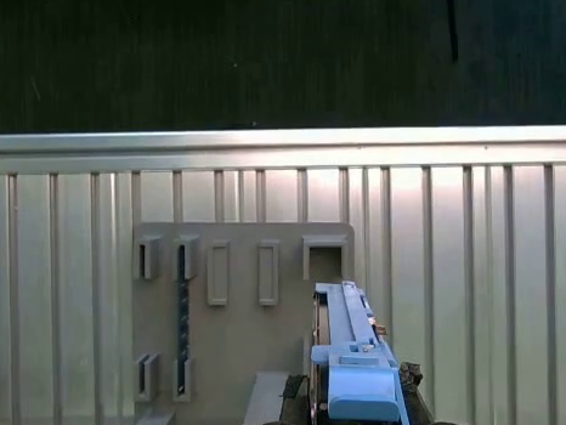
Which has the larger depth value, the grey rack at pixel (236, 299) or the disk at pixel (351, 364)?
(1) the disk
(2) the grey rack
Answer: (2) the grey rack
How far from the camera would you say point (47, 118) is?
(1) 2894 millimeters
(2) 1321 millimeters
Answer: (2) 1321 millimeters
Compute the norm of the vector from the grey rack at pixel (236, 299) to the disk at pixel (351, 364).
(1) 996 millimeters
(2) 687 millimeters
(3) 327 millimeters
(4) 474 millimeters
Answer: (3) 327 millimeters
